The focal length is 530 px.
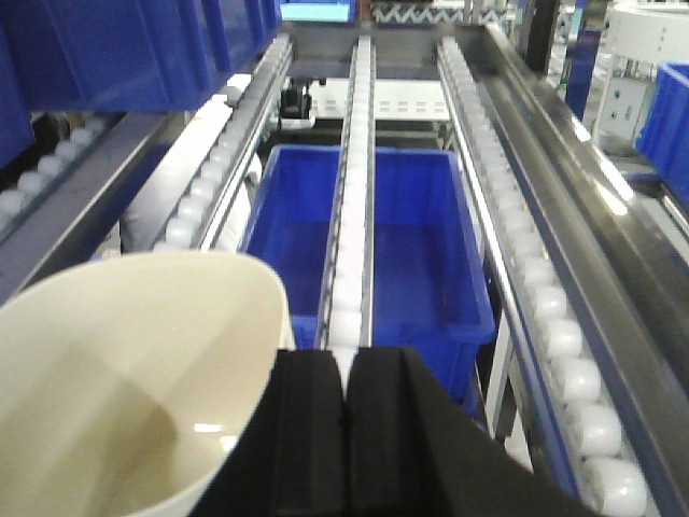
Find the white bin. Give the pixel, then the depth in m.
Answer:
[118,366], 0.274 m

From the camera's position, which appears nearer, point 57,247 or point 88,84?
point 57,247

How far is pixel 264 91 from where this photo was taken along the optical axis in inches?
29.44

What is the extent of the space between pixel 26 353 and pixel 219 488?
0.666 feet

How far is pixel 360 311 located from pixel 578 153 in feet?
0.96

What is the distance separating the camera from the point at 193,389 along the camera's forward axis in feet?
0.96

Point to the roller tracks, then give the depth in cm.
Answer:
(350, 217), 47.4 cm

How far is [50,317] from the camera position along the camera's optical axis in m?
0.24

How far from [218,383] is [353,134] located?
404 mm

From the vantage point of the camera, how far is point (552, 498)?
6.7cm

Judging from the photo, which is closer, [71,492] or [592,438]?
[71,492]

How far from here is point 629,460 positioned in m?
0.29

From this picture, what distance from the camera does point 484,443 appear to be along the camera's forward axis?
0.08 metres

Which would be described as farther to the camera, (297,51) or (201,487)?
(297,51)

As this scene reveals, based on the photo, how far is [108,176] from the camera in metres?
0.48

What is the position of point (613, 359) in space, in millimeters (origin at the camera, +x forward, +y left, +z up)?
(396, -193, -87)

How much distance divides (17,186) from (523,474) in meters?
0.56

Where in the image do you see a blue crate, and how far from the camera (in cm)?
(415, 247), 99.8 cm

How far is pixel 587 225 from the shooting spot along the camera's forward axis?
0.48 metres

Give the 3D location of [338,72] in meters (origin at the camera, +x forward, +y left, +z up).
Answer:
(0.960, 0.013, 0.296)
